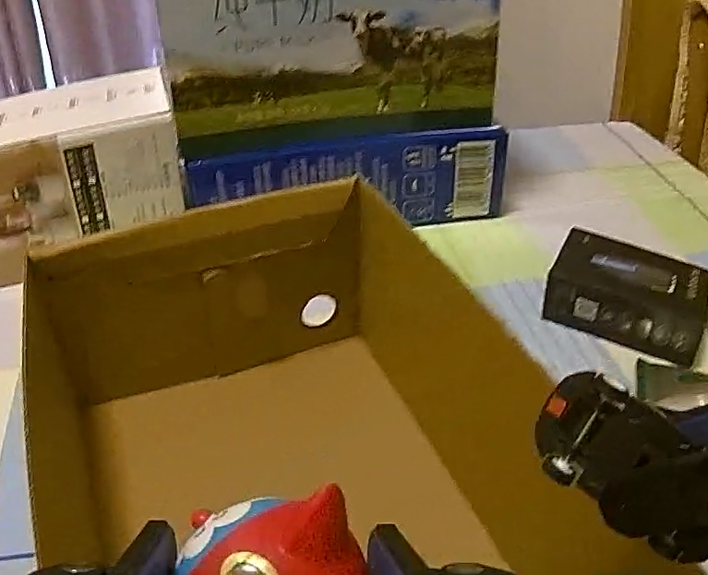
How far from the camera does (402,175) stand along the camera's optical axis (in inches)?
23.26

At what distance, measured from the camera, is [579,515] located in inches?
10.61

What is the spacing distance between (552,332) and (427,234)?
0.158 metres

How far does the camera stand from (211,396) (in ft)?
1.470

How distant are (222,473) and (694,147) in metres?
0.758

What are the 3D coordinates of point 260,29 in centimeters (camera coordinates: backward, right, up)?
(-49.2, -6.6, 19.5)

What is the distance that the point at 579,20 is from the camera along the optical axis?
0.881m

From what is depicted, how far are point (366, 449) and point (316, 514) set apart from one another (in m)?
0.287

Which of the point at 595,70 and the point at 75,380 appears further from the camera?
the point at 595,70

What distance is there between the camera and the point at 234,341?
0.451 meters

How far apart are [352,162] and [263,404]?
22.9cm

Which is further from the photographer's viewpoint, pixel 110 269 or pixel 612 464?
pixel 110 269

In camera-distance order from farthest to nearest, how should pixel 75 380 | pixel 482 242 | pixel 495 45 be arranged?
1. pixel 482 242
2. pixel 495 45
3. pixel 75 380

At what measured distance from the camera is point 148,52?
1.447 metres

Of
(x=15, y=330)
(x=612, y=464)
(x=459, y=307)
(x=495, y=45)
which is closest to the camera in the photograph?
(x=612, y=464)

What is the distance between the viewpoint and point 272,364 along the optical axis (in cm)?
47.4

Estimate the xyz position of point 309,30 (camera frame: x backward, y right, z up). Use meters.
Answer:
(-0.501, -0.030, 0.197)

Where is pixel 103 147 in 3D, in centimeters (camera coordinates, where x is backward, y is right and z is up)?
(-51.5, -19.5, 11.5)

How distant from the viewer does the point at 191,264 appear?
40.7cm

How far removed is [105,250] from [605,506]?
30.7 centimetres

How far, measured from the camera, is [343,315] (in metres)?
0.480

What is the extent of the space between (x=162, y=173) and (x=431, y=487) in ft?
1.087
